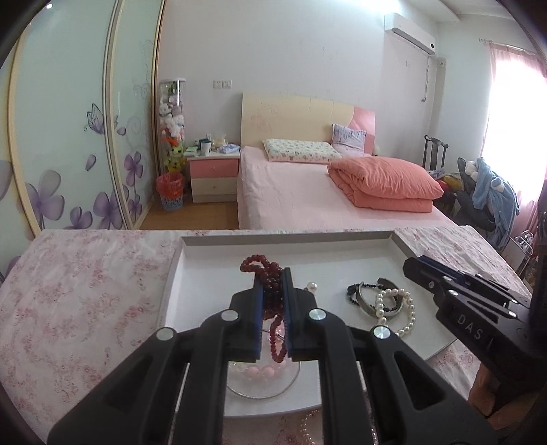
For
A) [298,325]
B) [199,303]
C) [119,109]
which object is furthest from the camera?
[119,109]

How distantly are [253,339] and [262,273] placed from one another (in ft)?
0.168

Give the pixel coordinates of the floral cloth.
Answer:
(85,294)

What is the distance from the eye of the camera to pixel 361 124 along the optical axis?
199.1 centimetres

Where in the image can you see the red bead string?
[272,298]

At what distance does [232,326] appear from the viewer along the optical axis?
7.2cm

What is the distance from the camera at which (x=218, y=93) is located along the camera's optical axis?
1.692 m

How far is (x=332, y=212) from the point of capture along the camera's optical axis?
1059mm

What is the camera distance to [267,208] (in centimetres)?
102.8

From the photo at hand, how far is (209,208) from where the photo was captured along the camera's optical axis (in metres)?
1.833

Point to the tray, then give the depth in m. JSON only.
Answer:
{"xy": [342, 245], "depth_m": 0.299}

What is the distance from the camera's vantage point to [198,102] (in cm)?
170.0

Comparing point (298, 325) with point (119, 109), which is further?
point (119, 109)

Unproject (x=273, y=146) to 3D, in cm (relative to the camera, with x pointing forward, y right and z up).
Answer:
(171.8, 0.4, 65.9)

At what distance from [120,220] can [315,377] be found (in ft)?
5.161

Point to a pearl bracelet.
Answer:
[403,313]

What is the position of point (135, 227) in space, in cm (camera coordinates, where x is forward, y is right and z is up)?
(144.3, -111.0, -3.2)

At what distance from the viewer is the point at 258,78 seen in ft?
5.512

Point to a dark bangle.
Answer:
[366, 300]

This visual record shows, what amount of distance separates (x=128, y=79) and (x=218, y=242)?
165.8 cm

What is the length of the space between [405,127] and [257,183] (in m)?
2.308

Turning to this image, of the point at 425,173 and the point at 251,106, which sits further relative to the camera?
the point at 251,106
